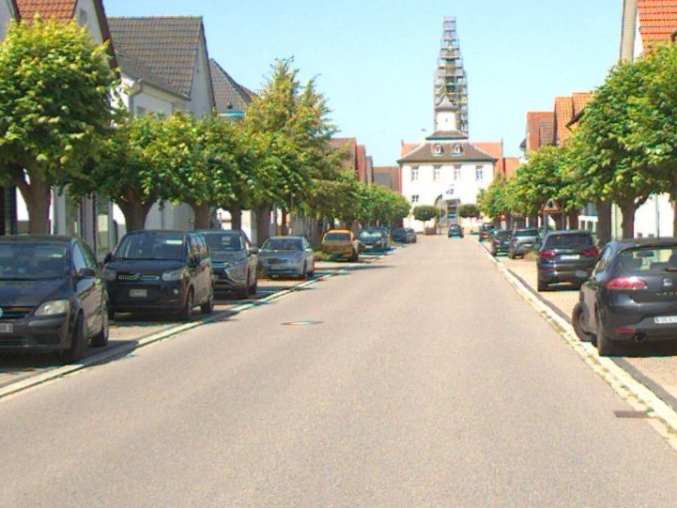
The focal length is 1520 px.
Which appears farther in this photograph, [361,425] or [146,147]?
[146,147]

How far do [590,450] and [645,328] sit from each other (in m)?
8.11

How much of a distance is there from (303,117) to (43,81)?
36.8 meters

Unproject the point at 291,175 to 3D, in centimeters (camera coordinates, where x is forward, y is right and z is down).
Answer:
(5624, -171, -277)

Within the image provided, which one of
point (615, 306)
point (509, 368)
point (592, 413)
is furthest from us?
point (615, 306)

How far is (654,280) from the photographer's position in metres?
18.8

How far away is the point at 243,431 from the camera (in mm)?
12133

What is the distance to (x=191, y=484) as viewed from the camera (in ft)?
31.5

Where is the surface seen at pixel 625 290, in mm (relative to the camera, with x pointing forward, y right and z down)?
(19001, 3634, 448)

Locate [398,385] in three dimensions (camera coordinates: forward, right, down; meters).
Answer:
(15.63, 0.62, 1.29)

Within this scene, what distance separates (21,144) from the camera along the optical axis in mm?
25653

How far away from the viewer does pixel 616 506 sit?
28.4 feet

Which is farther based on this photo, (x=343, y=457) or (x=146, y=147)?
(x=146, y=147)

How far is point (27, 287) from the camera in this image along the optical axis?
64.5ft

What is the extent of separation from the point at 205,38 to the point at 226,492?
5365 centimetres

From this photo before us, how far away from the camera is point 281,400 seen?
47.4ft

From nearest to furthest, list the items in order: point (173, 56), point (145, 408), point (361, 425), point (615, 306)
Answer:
point (361, 425), point (145, 408), point (615, 306), point (173, 56)

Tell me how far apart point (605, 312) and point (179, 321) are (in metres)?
11.6

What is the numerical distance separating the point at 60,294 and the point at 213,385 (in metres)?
4.19

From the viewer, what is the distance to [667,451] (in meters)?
10.8

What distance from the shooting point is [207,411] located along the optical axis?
13969 mm

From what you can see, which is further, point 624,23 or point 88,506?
point 624,23

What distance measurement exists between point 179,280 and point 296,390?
13.6 metres
